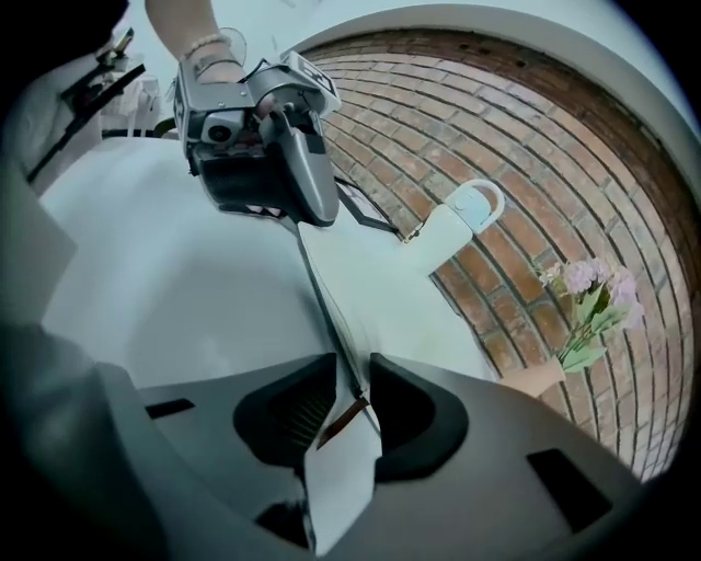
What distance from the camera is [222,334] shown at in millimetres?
85

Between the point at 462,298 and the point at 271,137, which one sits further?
the point at 462,298

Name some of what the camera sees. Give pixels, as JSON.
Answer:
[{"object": "brown ribbon", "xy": [342, 419]}]

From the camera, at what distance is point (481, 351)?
11.27 inches

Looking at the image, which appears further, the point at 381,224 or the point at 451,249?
the point at 381,224

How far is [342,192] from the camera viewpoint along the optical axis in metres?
0.349

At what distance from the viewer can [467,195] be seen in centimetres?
21.6

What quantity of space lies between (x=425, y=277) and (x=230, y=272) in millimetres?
301

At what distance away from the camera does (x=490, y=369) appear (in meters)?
0.267

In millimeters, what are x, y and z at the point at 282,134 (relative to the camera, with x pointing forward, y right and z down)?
(94, -50, -104)

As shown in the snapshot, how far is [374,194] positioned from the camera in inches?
17.93

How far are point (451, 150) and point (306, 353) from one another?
18.90 inches

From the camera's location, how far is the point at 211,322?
3.31 inches

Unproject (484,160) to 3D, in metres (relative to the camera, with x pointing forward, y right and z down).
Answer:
(0.254, 0.288, -0.250)

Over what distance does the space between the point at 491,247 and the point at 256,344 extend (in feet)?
1.318

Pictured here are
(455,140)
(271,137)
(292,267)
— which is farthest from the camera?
(455,140)

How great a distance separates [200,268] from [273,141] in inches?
4.31

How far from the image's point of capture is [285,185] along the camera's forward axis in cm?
11.7
